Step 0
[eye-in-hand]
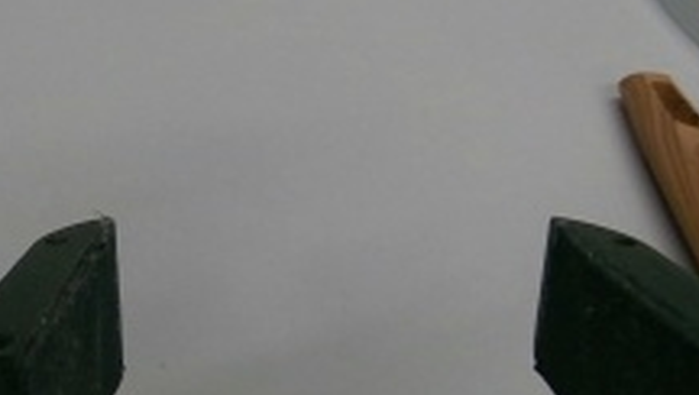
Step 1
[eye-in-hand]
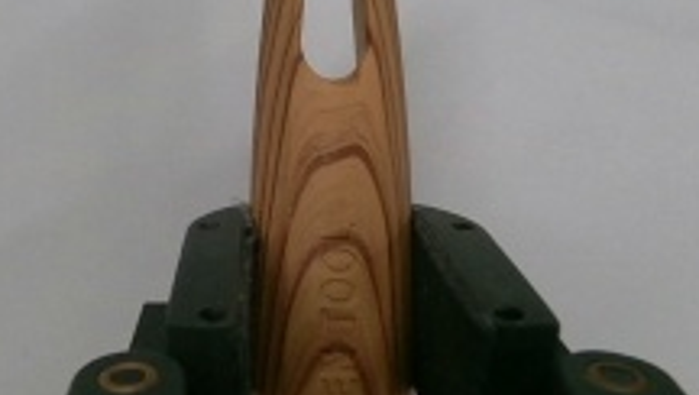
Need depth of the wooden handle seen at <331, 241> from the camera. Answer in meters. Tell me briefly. 0.093 metres or so.
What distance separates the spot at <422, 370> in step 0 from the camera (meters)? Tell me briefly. Somewhere near 0.156 metres.
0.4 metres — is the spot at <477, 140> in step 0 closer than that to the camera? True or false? true
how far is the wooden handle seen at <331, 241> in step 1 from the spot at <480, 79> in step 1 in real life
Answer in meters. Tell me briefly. About 0.075 metres apart.
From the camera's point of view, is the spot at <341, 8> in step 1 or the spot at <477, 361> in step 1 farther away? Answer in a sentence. The spot at <341, 8> in step 1 is further away.
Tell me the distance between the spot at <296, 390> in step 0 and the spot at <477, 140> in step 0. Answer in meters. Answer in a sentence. They're about 0.096 metres apart.
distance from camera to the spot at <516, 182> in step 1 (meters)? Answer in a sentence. The depth is 0.149 metres.
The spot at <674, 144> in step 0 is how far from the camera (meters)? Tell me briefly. 0.204 metres from the camera.
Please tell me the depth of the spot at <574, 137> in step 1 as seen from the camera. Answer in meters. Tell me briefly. 0.154 metres or so.
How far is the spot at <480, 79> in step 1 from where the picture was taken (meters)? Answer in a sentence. The depth is 0.154 metres.
